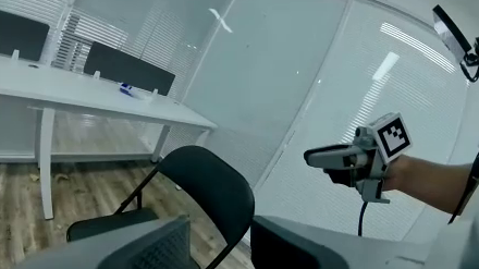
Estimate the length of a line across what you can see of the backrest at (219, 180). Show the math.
Actual size: about 17.5 cm
Endpoints: (198, 202), (233, 168)
Apparent size = sqrt((233 - 198)^2 + (202 - 168)^2) = 49 px
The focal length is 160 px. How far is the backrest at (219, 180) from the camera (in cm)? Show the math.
Depth = focal length * actual size / apparent size = 160 * 17.5 / 49 = 57.1 cm
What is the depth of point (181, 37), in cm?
136.1
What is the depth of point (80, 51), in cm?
83.0
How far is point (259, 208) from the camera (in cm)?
124.0
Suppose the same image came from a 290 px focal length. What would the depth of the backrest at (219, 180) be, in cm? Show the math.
Depth = focal length * actual size / apparent size = 290 * 17.5 / 49 = 103.6 cm
